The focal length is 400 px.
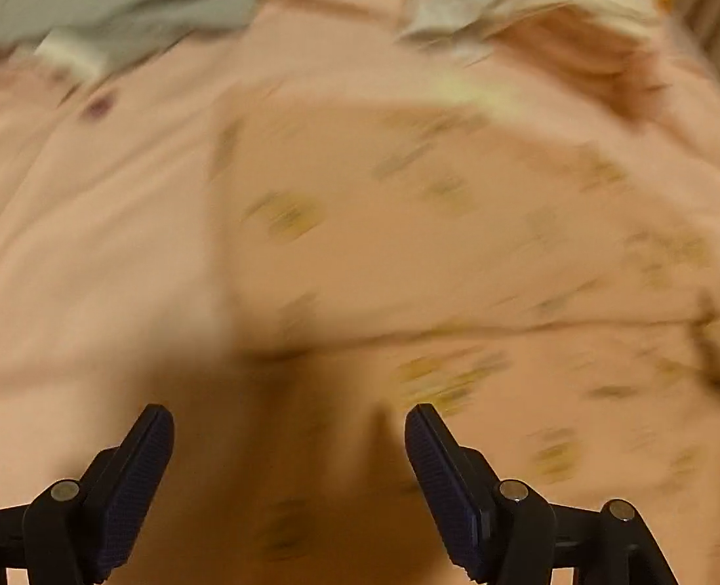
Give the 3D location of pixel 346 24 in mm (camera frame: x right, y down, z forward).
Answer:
(-2, -239, 305)

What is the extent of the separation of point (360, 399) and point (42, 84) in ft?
1.048

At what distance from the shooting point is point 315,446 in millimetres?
137

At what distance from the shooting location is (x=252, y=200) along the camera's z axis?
0.191 m

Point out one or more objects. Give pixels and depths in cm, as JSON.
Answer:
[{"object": "pink bedspread", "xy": [0, 248], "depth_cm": 14.6}]

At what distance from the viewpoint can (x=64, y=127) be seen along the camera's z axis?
0.631ft

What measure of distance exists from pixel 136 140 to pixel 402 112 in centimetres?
17.0

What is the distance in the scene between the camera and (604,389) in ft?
0.589

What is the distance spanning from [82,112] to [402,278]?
22.8 cm

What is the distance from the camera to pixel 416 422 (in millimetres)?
110

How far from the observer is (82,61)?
0.724 ft

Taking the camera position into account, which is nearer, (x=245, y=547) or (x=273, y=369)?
(x=245, y=547)

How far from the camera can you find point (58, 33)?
0.694ft

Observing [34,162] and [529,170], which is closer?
[34,162]

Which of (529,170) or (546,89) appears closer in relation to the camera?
(529,170)

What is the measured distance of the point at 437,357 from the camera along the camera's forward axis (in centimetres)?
16.7

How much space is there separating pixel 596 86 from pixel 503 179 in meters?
0.273

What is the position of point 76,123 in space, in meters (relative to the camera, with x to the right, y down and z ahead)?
(-0.175, -0.112, 0.195)
